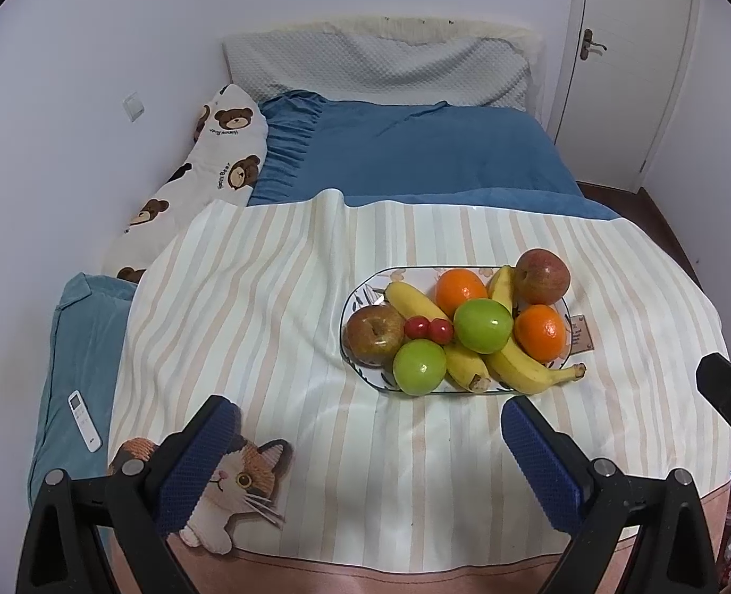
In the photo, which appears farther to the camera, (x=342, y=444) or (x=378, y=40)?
(x=378, y=40)

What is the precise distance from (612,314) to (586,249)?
11.8 centimetres

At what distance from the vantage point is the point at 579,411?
26.4 centimetres

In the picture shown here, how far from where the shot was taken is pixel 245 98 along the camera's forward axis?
1154 mm

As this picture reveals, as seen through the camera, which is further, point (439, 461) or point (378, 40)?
point (378, 40)

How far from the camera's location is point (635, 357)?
0.893ft

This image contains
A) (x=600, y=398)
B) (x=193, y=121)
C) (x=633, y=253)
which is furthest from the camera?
(x=193, y=121)

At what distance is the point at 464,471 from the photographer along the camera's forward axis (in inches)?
10.32

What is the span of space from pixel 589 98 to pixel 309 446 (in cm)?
204.3

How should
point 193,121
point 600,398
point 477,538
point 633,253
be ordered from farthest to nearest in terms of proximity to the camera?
point 193,121, point 633,253, point 600,398, point 477,538

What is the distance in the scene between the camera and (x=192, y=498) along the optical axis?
0.069 metres

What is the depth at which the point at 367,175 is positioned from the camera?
3.365 ft

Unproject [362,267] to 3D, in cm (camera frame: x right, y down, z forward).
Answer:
(-0.4, -3.7, 40.8)

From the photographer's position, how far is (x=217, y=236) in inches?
18.00

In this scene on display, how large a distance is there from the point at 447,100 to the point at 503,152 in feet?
1.612

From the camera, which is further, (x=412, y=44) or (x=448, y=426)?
(x=412, y=44)

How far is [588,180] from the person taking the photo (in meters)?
1.695

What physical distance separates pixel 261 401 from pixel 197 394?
75mm

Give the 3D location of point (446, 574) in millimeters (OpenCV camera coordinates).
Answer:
(73, 249, 205)

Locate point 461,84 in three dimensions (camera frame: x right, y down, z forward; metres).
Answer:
(0.457, -1.016, 1.254)

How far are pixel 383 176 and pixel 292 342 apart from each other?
82.1 cm

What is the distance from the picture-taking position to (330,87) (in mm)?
1332

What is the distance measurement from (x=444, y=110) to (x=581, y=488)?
153.4cm
